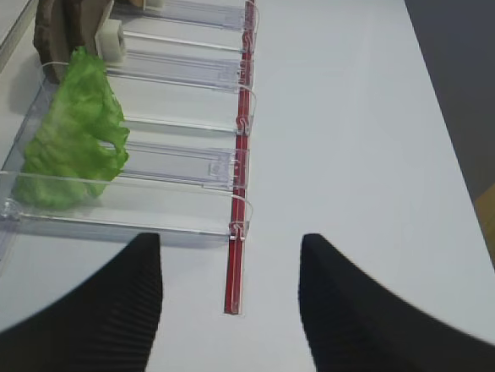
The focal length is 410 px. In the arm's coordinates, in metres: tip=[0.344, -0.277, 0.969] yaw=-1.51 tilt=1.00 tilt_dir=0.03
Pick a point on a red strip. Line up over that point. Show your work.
Red strip: at (234, 279)
Spot straight below the gripper: (218, 367)
Offset right in the image ≈ 0.011 m
Offset up in the image ≈ 0.057 m
Image right, in the arm's axes = (cos(yaw), sin(yaw)) = (cos(-1.51), sin(-1.51)) = (0.061, -0.998)
Image up, in the arm's axes = (-sin(yaw), cos(yaw)) = (0.998, 0.061)
Move = offset right × image right + offset up × image up = 0.011 × (0.061, -0.998) + 0.057 × (0.998, 0.061) = (0.058, -0.008) m
Goal = tip + move = (0.344, -0.277) + (0.058, -0.008) = (0.402, -0.285) m
Distance to move = √(0.058² + (-0.008)²) = 0.059 m
Lined up before the move (within 0.02 m)? 0.059 ≥ 0.02, so no
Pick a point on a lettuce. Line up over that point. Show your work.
Lettuce: at (68, 147)
Spot straight below the gripper: (218, 367)
Offset right in the image ≈ -0.107 m
Offset up in the image ≈ 0.129 m
Image right, in the arm's axes = (cos(yaw), sin(yaw)) = (cos(-1.51), sin(-1.51)) = (0.061, -0.998)
Image up, in the arm's axes = (-sin(yaw), cos(yaw)) = (0.998, 0.061)
Move = offset right × image right + offset up × image up = -0.107 × (0.061, -0.998) + 0.129 × (0.998, 0.061) = (0.122, 0.115) m
Goal = tip + move = (0.344, -0.277) + (0.122, 0.115) = (0.466, -0.162) m
Distance to move = √(0.122² + 0.115²) = 0.168 m
Lined up before the move (within 0.02 m)? 0.168 ≥ 0.02, so no
